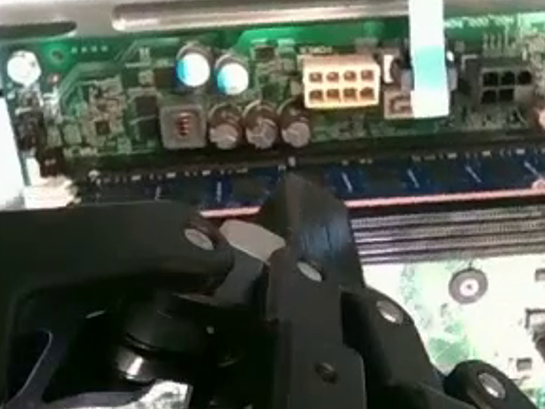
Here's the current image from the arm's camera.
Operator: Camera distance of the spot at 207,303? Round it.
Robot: 10 cm
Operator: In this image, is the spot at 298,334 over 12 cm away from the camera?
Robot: no
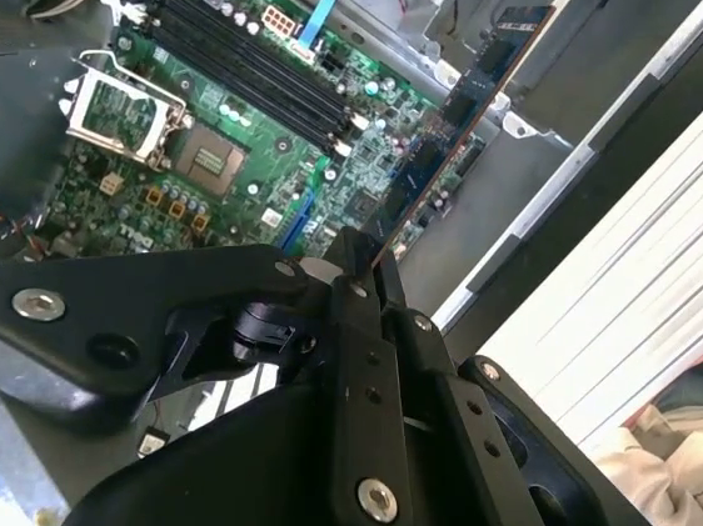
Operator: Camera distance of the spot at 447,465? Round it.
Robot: 8 cm
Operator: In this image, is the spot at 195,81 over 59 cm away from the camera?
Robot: no
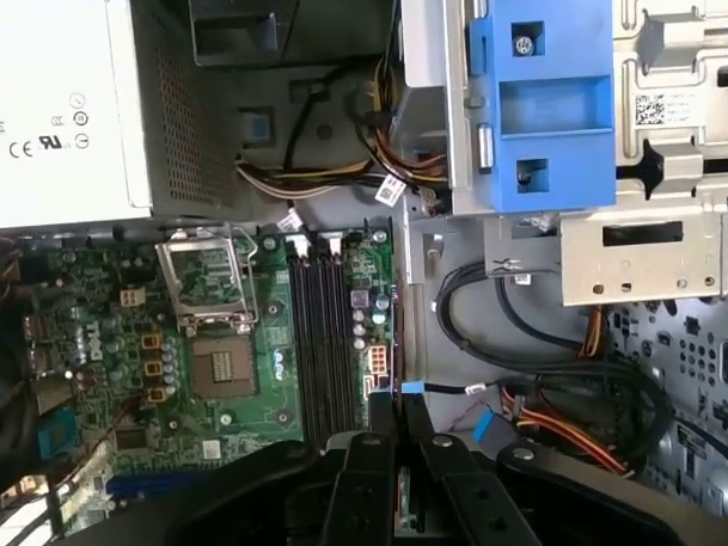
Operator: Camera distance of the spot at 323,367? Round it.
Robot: 31 cm
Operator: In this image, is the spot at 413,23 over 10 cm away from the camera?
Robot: yes
